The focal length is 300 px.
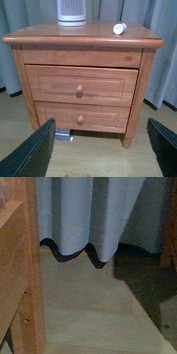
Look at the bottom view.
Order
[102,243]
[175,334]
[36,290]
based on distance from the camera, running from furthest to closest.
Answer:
[102,243]
[175,334]
[36,290]

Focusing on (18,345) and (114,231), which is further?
(114,231)

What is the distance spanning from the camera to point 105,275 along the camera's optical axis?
947 mm

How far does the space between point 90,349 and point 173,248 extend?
362 millimetres

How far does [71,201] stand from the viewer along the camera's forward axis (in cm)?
85.7

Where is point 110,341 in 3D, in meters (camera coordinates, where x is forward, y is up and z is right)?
(0.745, -0.186, 0.053)

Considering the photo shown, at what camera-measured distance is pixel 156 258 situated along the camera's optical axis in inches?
40.61

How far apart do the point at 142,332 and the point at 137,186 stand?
0.42 metres

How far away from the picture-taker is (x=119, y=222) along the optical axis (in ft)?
3.04

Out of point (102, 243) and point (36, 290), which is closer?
point (36, 290)

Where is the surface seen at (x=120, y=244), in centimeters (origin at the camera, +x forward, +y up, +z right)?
(107.0, 7.6, 11.4)

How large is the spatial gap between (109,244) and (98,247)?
1.81 inches

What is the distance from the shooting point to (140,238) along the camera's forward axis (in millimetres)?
1012

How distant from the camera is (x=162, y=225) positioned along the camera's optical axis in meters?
0.95

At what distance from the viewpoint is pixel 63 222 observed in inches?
35.68

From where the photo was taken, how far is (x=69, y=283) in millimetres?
912

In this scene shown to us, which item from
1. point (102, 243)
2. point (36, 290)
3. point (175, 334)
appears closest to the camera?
point (36, 290)

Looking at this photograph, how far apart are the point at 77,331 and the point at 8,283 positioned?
0.37 meters

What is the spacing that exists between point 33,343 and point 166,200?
1.843 ft

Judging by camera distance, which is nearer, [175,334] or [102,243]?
[175,334]

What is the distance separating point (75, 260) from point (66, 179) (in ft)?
0.96

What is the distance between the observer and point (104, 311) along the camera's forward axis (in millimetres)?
826

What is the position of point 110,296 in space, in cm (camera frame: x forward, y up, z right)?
(87.2, -8.8, 6.2)
